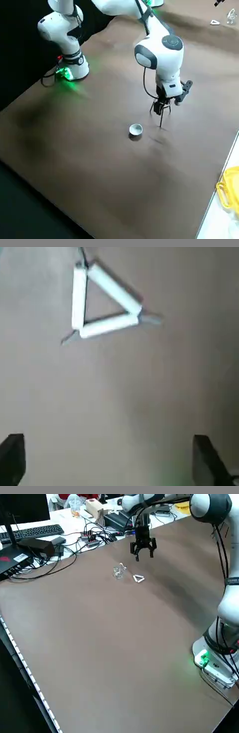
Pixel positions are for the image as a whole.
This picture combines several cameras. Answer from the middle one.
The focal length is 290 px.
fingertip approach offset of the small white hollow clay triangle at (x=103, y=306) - 12 cm
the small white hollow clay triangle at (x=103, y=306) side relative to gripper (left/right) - left
